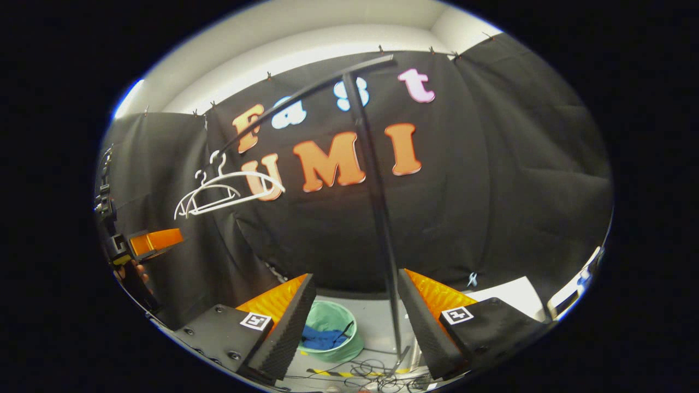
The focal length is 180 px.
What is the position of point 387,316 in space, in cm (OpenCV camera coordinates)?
(28.0, 100.2, 104.5)

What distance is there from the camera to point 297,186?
1075 millimetres

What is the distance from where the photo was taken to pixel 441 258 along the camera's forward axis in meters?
1.098

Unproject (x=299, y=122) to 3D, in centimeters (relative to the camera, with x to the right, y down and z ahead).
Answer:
(-32.2, -55.6, 97.1)

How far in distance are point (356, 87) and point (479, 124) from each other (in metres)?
1.100

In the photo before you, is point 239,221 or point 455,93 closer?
point 455,93

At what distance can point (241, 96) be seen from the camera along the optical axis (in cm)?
93.7

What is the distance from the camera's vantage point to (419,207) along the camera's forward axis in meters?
1.029

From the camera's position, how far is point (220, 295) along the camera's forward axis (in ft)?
3.166

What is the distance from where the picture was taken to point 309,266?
124.6 cm

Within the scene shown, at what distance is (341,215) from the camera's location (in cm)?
110.6

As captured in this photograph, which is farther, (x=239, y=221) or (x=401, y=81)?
(x=239, y=221)

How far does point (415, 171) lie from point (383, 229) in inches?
32.43

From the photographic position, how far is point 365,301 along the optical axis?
1.253m

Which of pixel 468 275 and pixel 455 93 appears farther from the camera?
pixel 468 275

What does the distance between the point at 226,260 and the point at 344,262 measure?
923 millimetres

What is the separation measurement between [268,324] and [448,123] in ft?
3.852
